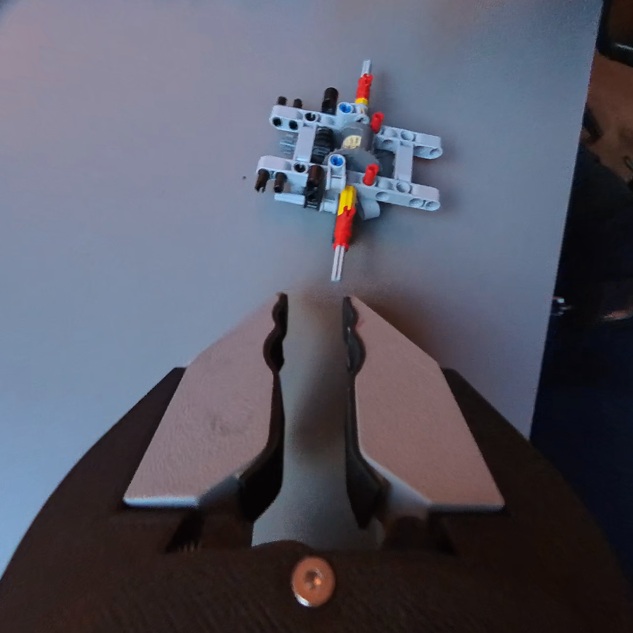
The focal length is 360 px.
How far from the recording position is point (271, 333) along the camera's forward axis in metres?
0.107

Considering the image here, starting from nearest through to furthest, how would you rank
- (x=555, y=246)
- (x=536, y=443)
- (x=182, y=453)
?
(x=182, y=453) < (x=555, y=246) < (x=536, y=443)

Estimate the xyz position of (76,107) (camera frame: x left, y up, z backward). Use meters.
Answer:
(0.119, 0.103, -0.182)

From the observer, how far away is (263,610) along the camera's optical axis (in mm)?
45

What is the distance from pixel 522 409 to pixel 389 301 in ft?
0.260

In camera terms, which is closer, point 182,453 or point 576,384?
point 182,453

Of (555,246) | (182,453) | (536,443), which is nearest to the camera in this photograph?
(182,453)

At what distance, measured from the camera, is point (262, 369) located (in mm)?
94

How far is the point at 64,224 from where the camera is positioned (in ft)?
0.533

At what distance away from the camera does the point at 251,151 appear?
0.618 feet

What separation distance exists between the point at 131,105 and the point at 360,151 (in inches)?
4.72

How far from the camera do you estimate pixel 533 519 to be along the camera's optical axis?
5.9 centimetres

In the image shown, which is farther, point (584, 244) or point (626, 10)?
point (626, 10)

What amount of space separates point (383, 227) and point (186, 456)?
0.488 feet

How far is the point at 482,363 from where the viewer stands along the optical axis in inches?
6.64

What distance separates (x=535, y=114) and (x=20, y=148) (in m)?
0.282

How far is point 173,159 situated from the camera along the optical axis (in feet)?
0.592

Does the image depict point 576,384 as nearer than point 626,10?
Yes

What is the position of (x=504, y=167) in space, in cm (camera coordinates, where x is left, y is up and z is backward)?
(-10.7, 8.4, -20.8)

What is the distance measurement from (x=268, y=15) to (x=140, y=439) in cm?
25.0

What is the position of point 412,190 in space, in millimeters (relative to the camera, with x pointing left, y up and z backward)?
(-45, 59, -171)

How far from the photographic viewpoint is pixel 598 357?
0.674 ft

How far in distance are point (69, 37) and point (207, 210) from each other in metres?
0.124
